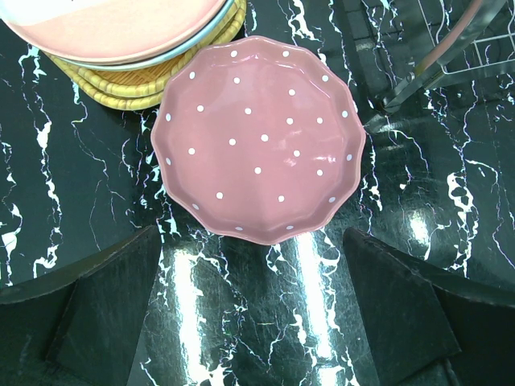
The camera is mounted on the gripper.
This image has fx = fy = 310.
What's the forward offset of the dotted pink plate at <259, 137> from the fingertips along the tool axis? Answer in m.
Around 0.156 meters forward.
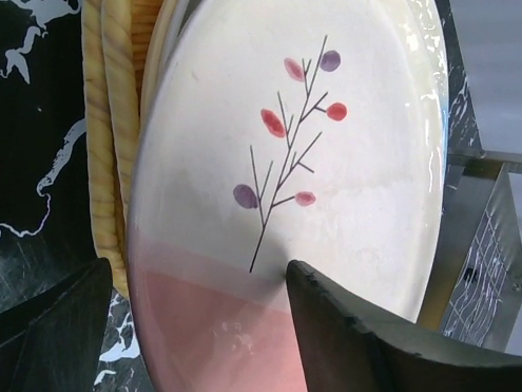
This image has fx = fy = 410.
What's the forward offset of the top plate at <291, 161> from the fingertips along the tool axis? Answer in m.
Around 0.032 meters forward.
